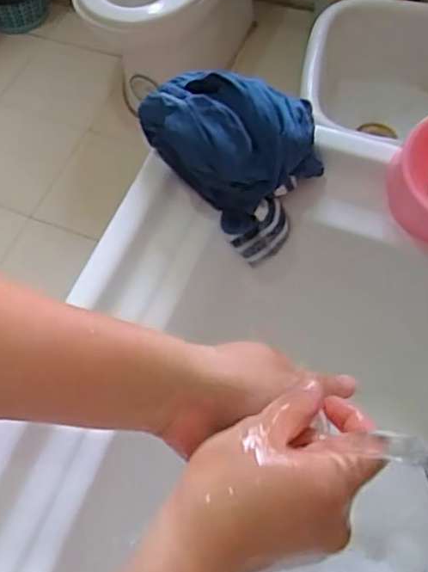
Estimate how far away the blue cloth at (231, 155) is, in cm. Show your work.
Opposite edges: (154, 88), (283, 245)
Real span ≈ 18.4 cm
Span in the image = √((283 - 154)² + (245 - 88)²) = 203 px
Focal length ≈ 610 px
Depth = focal length × real span / span in the image = 610 × 18.4 / 203 = 55.3 cm
